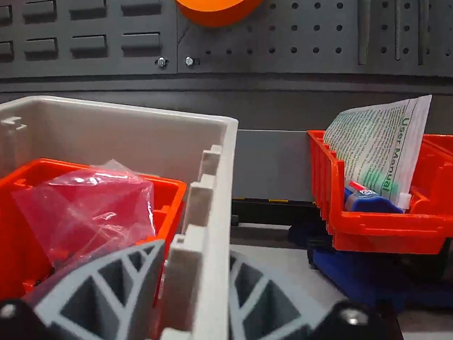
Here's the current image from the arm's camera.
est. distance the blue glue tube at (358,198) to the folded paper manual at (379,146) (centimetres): 8
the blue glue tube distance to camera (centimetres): 25
